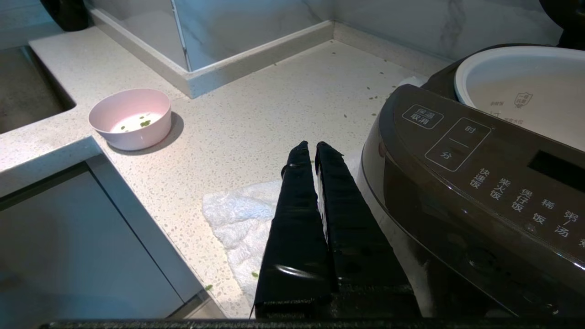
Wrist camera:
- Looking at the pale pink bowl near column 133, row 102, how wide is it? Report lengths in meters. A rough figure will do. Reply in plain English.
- To grasp the pale pink bowl near column 133, row 102, the gripper must open about 0.11 meters.
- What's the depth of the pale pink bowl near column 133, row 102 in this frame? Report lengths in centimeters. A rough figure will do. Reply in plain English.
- The z-distance from the camera to the pale pink bowl near column 133, row 102 is 49 centimeters.
